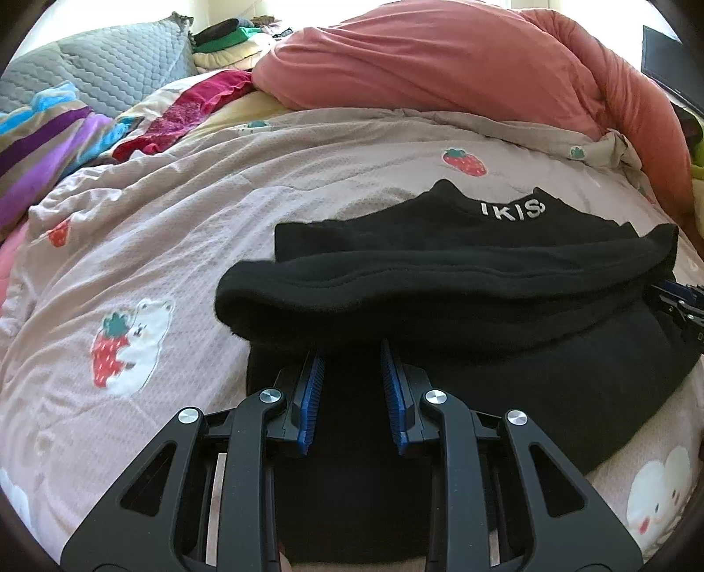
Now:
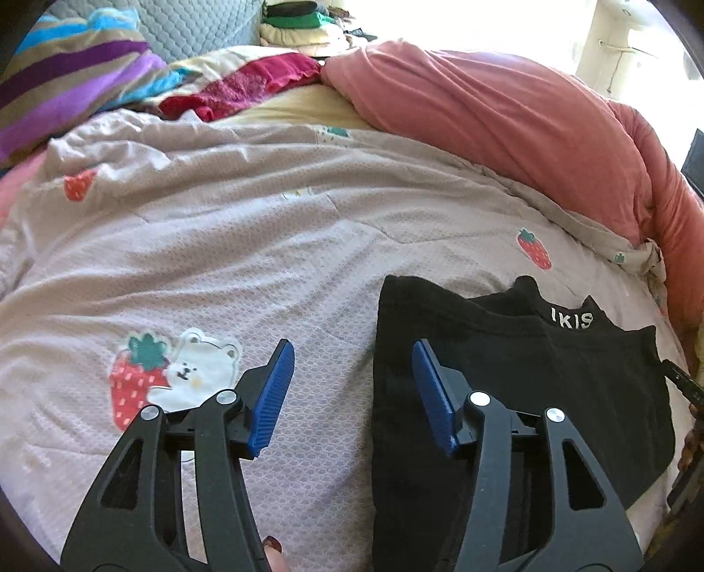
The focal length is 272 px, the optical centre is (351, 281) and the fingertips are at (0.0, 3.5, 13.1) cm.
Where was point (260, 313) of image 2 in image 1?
[189, 273]
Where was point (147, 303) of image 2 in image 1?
[114, 293]
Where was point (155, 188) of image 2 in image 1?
[116, 216]
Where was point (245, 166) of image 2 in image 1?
[178, 176]
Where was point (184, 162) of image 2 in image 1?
[132, 188]
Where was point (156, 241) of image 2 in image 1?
[117, 247]
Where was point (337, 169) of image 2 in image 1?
[248, 152]
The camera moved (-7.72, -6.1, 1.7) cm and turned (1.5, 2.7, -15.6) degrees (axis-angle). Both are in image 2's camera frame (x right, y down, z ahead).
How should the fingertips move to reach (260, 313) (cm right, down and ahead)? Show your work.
In image 1: (189, 273)
Lens distortion: too large to triangulate
Estimated depth: about 17.4 cm
Right of the camera: about -6.1 cm
Down from the camera: about 2.2 cm
From the fingertips = (right, down, depth) - fingertips = (-6.1, 2.2, 17.4) - (0.0, 3.5, 13.1) = (-6.1, -1.3, 4.3) cm
Between the fingers? no
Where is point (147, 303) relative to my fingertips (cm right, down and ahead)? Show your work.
In image 1: (114, 293)
Lens distortion: too large to triangulate
Estimated depth: about 15.4 cm
Right of the camera: about -14.7 cm
Down from the camera: about 1.6 cm
From the fingertips = (right, down, depth) - fingertips = (-14.7, 1.6, 15.4) - (0.0, 3.5, 13.1) = (-14.7, -1.9, 2.3) cm
Between the fingers? no
